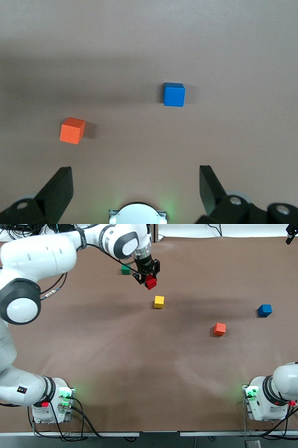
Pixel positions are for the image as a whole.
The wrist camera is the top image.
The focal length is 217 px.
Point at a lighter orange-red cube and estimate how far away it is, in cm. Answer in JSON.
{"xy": [72, 130], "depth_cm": 56.7}
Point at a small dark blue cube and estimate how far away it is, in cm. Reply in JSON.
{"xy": [175, 94], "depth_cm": 53.5}
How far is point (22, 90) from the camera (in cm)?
58.6
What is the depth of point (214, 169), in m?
0.65
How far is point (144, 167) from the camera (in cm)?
65.3
